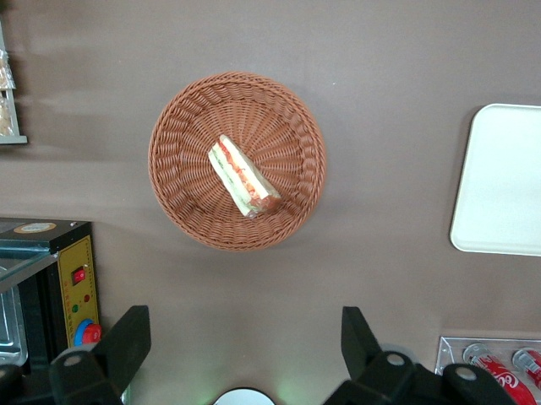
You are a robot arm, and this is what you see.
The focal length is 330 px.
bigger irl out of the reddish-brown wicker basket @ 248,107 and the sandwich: the reddish-brown wicker basket
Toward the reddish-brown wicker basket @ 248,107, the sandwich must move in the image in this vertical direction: up.
